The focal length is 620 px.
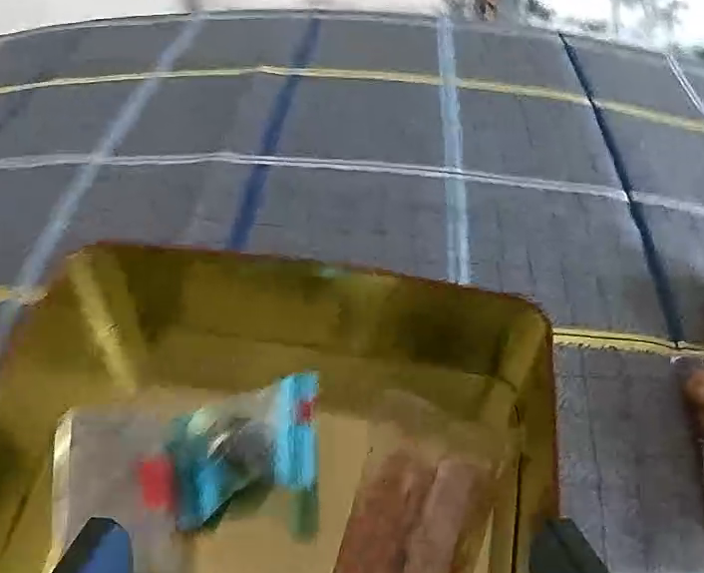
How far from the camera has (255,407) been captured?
193 millimetres

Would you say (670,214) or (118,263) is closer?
(118,263)

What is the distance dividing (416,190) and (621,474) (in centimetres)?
17.7

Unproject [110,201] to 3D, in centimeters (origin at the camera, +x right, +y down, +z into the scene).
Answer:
(-12.9, -4.9, 31.3)

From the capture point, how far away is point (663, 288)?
0.911 feet

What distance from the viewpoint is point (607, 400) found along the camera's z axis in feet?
0.762

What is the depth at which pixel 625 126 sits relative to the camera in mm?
383

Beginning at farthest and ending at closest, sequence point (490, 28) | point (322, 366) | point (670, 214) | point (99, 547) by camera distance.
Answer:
point (490, 28) > point (670, 214) > point (322, 366) > point (99, 547)

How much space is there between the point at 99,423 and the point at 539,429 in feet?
0.468

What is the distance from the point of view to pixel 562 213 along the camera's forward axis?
0.313 m

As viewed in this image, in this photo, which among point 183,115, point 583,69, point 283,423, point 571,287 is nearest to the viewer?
point 283,423

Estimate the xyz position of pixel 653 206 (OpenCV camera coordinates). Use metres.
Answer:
(0.173, -0.050, 0.323)

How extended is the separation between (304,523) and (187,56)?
0.367 m

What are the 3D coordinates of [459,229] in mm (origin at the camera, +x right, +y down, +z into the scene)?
(53, -29, 300)

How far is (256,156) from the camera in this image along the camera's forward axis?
0.340 meters

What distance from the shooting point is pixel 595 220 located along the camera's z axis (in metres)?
0.311

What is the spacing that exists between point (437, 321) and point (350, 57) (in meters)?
0.282

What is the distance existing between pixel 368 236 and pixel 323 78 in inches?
6.48

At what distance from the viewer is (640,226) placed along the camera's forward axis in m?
0.310

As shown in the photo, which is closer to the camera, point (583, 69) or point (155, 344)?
point (155, 344)

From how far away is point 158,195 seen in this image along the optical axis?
1.038ft

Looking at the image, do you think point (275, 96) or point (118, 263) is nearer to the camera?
point (118, 263)

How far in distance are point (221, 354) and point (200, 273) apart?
39mm
